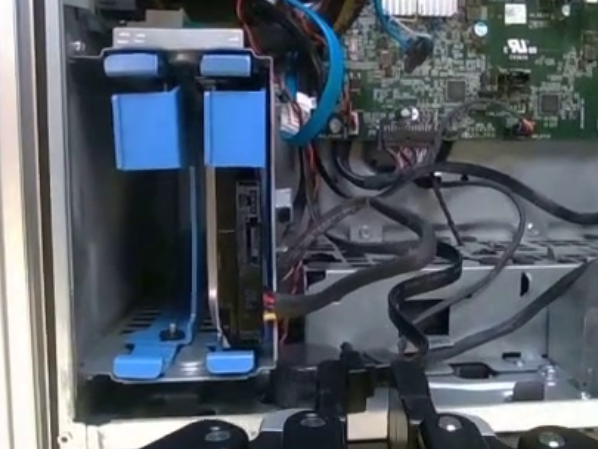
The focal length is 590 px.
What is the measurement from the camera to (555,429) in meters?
0.108

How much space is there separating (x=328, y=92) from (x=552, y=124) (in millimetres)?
176

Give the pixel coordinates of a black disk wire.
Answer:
(412, 288)

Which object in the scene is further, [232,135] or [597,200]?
[597,200]

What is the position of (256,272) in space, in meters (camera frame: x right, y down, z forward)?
(-0.015, 0.017, 0.212)

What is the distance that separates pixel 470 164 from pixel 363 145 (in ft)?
0.213

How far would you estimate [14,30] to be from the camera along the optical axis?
34.7 cm

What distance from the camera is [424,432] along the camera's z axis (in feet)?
0.371

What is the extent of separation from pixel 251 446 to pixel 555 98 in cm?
30.5

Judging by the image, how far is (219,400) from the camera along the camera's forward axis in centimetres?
21.2

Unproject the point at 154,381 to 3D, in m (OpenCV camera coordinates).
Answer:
(-0.051, 0.056, 0.212)

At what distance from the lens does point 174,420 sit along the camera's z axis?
0.653 ft

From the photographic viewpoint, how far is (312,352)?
0.824 ft

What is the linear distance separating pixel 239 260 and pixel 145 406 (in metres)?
0.060

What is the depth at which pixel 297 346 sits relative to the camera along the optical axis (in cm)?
25.8

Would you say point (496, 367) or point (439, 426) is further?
point (496, 367)

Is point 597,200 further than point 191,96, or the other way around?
point 597,200

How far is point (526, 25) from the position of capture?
33.5 cm
